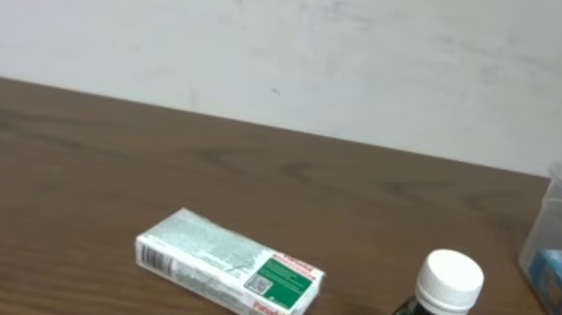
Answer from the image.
Question: Hey, quick one: which is bigger in the real world, the white cap at (450,279) or the box at (250,277)?
A: the white cap B: the box
Answer: B: the box

Question: In this photo, with respect to the box at (250,277), does the white cap at (450,279) appear left or right?
A: left B: right
Answer: B: right

